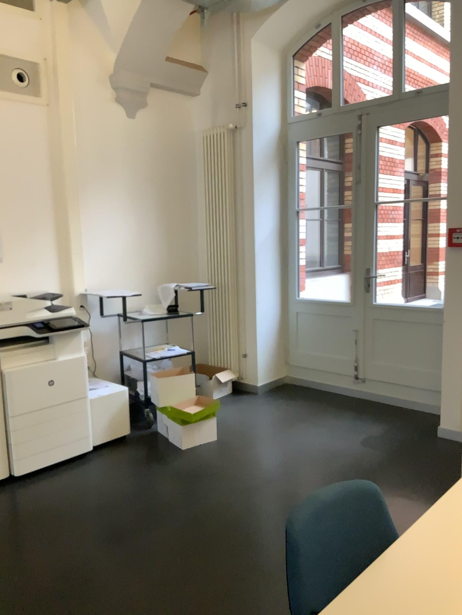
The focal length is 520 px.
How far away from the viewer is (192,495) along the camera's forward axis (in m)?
3.10

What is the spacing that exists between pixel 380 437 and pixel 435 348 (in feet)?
3.17

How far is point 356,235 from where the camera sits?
15.5 ft

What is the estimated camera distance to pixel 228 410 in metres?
4.66

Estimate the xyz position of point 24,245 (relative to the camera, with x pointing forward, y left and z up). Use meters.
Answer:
(4.09, 1.63, 0.44)

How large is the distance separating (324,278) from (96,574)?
3.37 m

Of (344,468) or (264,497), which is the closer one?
(264,497)

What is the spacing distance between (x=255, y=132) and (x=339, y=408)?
8.90 feet

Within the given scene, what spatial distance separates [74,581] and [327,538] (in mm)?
1573

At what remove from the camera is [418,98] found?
4.19m

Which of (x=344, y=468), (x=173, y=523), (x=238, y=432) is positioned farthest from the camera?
(x=238, y=432)

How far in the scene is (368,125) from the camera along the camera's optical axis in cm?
452

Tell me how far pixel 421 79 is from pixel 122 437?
3816 mm

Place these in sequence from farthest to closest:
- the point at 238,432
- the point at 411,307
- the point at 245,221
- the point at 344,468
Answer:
the point at 245,221 → the point at 411,307 → the point at 238,432 → the point at 344,468

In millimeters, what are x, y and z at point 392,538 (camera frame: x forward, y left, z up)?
(1462, -460, -674)

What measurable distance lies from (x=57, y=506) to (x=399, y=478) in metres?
2.09

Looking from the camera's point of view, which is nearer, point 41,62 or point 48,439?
point 48,439

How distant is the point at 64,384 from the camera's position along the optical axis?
3.59 m

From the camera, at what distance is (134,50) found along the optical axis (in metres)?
4.43

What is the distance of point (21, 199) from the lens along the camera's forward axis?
4.05 meters

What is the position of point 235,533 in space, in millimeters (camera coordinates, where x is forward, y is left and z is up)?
(2691, -30, -1215)

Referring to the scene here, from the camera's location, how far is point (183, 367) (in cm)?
444

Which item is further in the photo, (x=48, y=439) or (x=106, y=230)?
(x=106, y=230)
